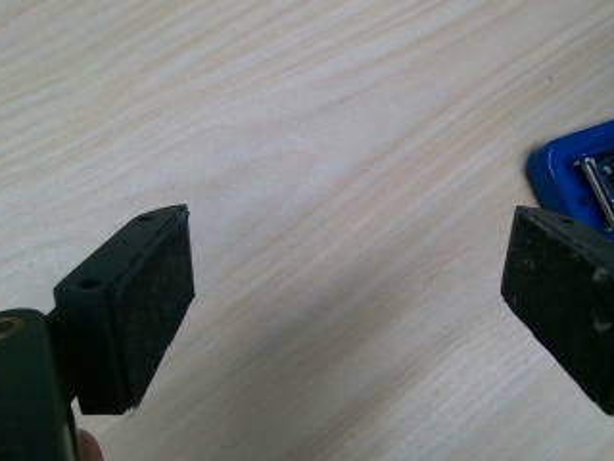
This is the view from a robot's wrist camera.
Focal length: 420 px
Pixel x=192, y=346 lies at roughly 5.1 inches from the camera.
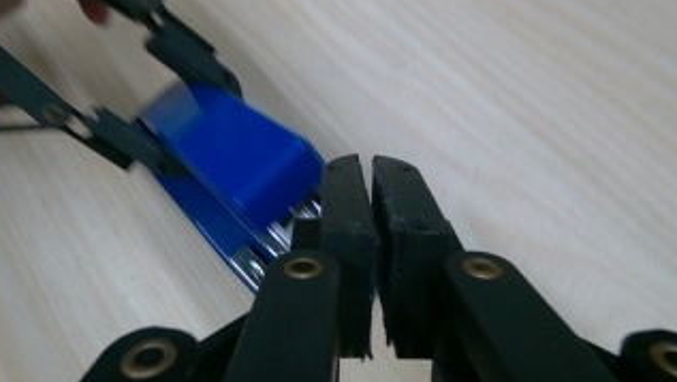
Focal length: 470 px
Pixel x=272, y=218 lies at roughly 5.9 inches from the camera.
